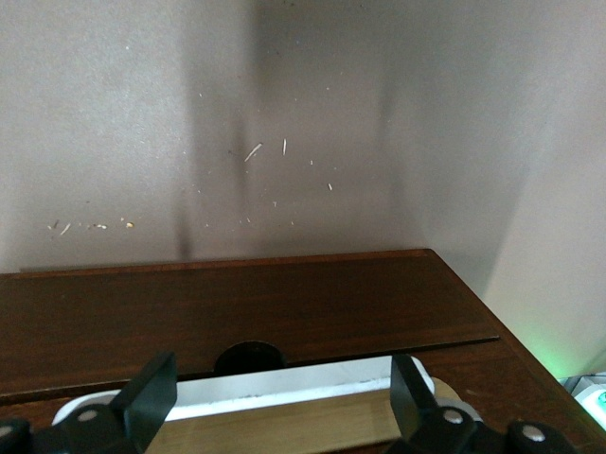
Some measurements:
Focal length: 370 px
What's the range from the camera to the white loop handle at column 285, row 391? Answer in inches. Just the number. 6.1
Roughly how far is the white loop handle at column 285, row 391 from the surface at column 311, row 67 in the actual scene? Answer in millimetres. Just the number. 195
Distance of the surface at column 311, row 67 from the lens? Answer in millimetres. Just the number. 240
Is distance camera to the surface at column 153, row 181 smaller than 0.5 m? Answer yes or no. Yes
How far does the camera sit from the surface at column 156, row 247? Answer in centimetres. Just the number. 27.7
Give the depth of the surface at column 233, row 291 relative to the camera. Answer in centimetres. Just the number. 25.8
